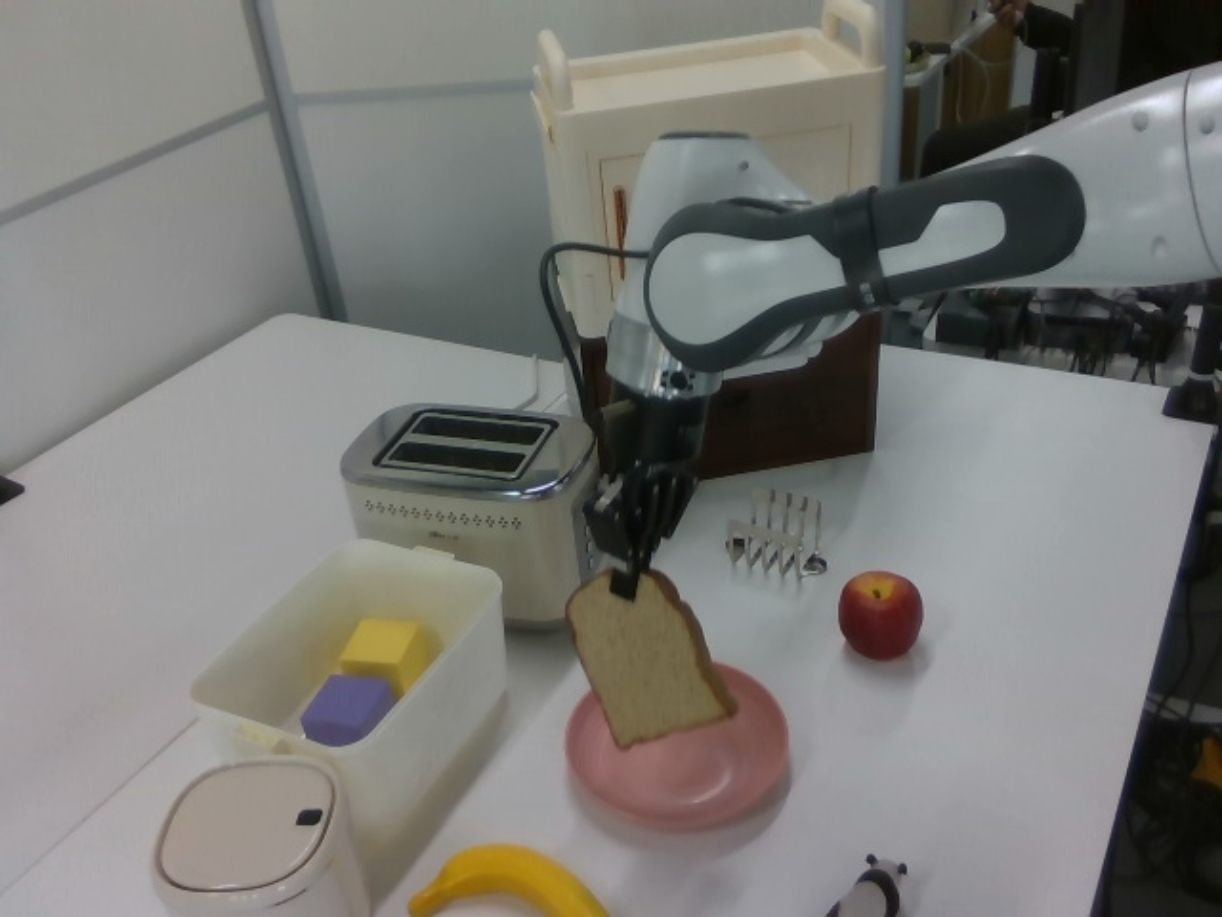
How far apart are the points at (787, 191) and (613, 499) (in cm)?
25.3
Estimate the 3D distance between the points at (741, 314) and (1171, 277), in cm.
23.0
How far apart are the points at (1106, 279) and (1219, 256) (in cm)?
5.4
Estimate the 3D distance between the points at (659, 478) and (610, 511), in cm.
6.2
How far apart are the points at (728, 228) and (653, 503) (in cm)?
26.9
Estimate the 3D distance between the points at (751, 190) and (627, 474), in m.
0.225
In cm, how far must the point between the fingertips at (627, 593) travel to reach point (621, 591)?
2.2
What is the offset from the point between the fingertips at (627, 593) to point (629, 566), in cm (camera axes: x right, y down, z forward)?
0.1, -2.4, -2.7
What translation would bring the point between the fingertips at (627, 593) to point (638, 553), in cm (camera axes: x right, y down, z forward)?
0.8, -3.5, -3.3
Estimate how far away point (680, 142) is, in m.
0.779
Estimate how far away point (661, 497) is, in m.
0.905
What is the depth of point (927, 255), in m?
0.623
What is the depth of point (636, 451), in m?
0.855
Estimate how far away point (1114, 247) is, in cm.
60.4
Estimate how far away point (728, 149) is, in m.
0.776
